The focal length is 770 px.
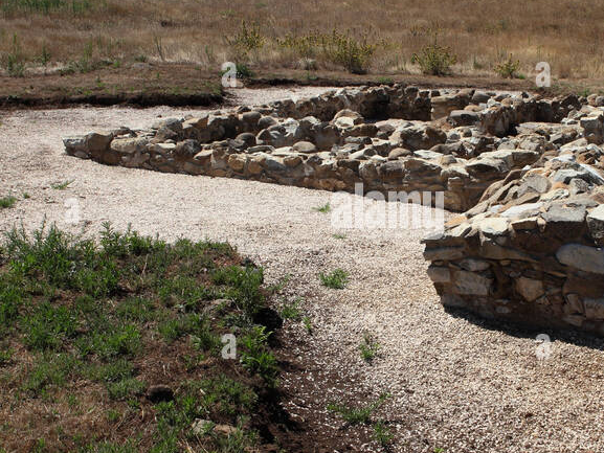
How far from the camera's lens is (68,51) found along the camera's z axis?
21723 millimetres

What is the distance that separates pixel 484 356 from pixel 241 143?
6.84m

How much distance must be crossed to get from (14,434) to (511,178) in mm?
5409

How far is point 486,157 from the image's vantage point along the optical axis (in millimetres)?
9874

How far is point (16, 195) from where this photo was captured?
32.7ft

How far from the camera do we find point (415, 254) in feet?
25.3

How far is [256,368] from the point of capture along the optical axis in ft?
17.8

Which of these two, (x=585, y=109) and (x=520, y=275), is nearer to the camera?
(x=520, y=275)

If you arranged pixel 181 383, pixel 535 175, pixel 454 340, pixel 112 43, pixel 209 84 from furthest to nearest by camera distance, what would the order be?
pixel 112 43 > pixel 209 84 > pixel 535 175 > pixel 454 340 > pixel 181 383

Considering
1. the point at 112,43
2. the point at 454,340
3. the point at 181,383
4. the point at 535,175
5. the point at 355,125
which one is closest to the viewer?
the point at 181,383

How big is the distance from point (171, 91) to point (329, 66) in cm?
593

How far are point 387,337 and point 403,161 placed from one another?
4449 mm

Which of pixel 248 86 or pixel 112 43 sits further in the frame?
pixel 112 43

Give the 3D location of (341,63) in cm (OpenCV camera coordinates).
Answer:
(112, -441, 2111)

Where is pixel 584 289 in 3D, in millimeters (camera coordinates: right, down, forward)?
(2284, 505, 6012)

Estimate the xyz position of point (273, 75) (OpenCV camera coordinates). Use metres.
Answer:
(-0.65, -3.71, 19.46)

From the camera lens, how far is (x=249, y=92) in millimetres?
18098

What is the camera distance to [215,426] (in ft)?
15.3

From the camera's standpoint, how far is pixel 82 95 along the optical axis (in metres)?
16.5

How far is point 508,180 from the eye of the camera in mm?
7885

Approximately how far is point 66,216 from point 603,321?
5.99 m

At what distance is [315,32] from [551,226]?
20738mm

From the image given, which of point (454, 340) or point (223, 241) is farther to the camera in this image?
point (223, 241)
